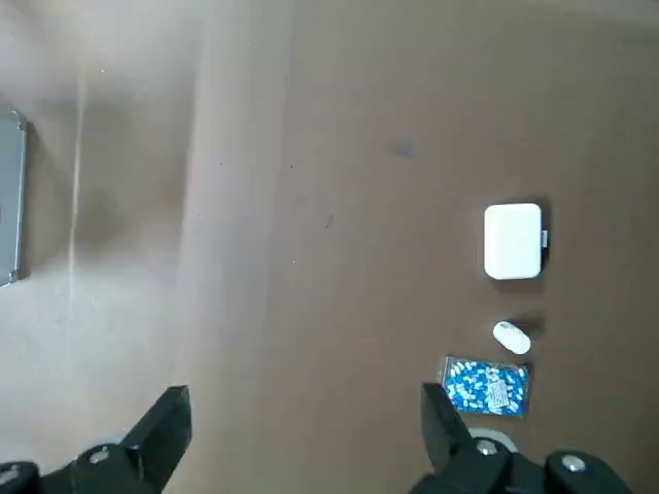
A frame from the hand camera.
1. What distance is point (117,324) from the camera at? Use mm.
610
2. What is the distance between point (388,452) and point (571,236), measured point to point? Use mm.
445
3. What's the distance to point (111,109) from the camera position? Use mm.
569
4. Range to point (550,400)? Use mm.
635
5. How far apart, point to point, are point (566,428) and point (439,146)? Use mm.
499
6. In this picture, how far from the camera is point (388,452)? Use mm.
642
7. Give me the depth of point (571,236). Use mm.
602
